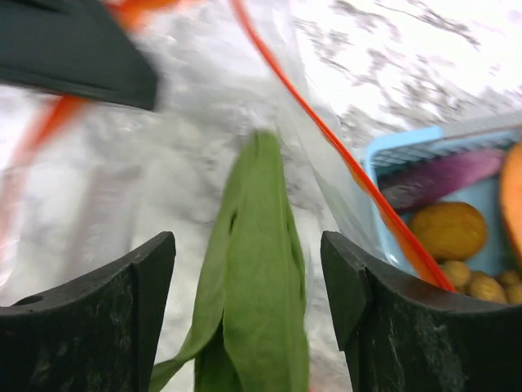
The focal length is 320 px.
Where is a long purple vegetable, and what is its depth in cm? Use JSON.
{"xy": [418, 187], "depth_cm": 28.7}
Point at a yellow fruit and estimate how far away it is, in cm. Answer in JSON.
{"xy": [450, 229], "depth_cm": 27.8}
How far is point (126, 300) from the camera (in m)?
0.093
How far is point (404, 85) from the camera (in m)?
0.339
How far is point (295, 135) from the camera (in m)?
0.336
